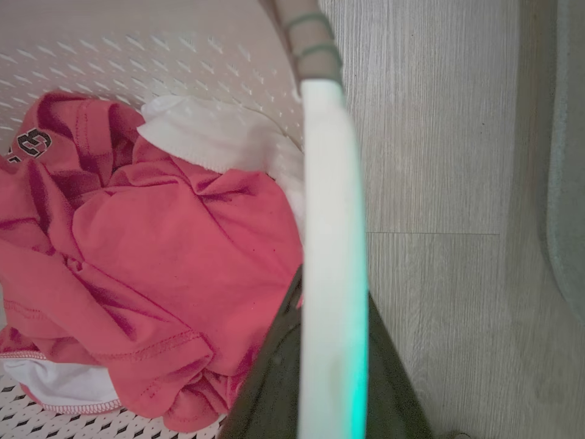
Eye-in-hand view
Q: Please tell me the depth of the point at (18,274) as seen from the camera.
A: Around 18.9 centimeters.
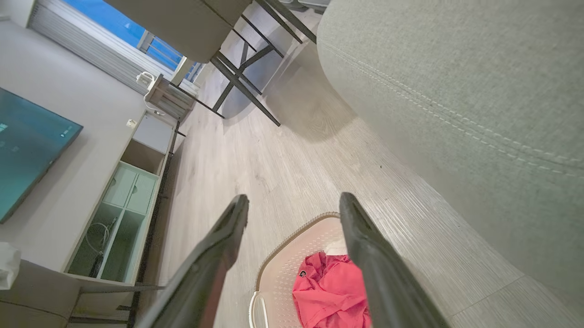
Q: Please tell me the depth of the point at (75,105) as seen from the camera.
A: Around 224.3 centimeters.
